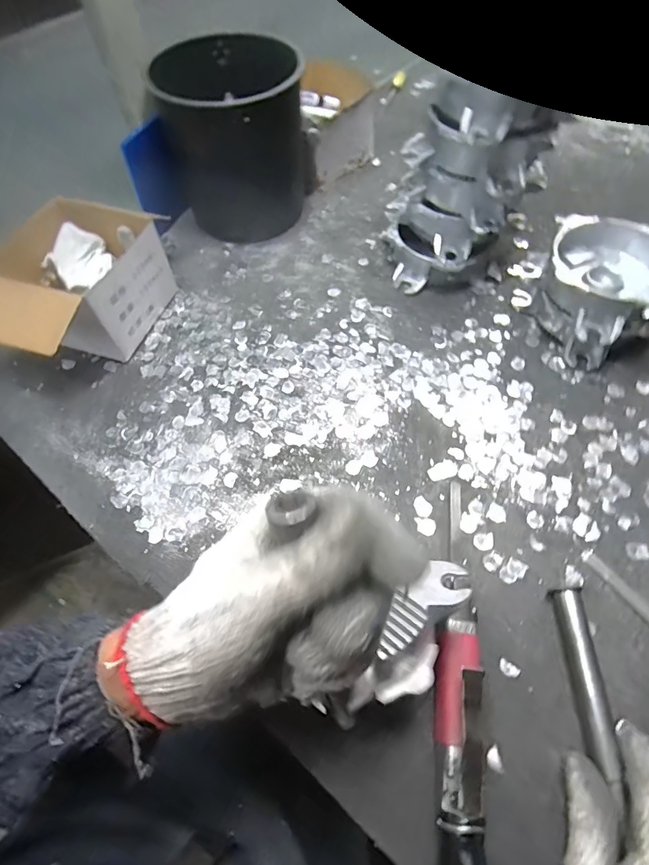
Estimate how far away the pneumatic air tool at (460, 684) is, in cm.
33.3
